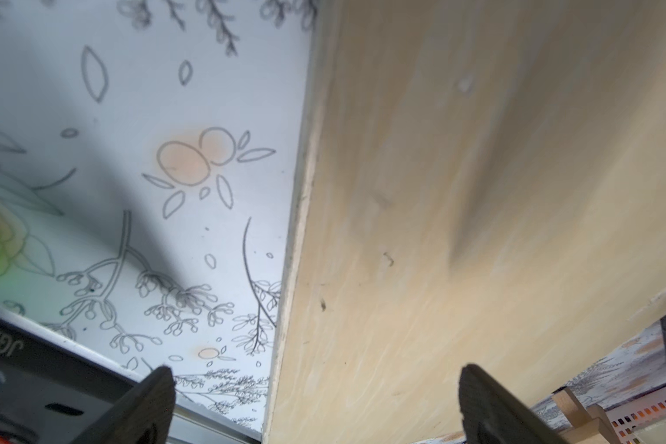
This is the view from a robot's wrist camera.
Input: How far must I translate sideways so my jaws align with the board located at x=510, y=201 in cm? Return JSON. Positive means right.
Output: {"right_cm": 7.0}
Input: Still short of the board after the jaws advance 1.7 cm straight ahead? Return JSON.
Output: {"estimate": true}
